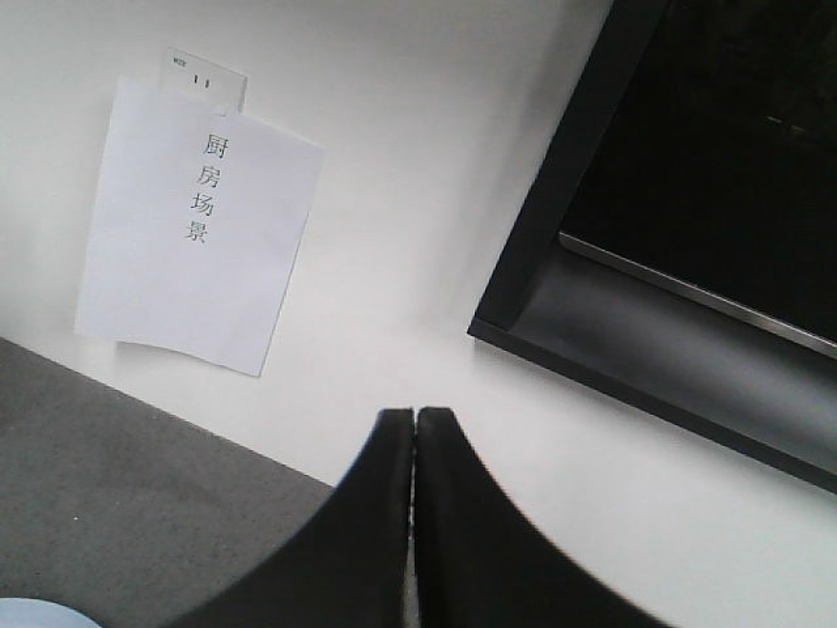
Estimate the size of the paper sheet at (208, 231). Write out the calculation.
True size ≈ 20.4 cm
Edges: (96, 204), (294, 252)
Size in the image = √((294 - 96)² + (252 - 204)²) = 204 px
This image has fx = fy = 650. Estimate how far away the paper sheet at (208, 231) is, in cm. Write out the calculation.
Depth = focal length × true size / size in the image = 650 × 20.4 / 204 = 65.0 cm
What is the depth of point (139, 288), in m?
0.722
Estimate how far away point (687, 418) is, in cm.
58.5
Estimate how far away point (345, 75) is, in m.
0.624
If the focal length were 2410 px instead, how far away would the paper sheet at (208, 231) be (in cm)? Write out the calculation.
Depth = focal length × true size / size in the image = 2410 × 20.4 / 204 = 241.0 cm
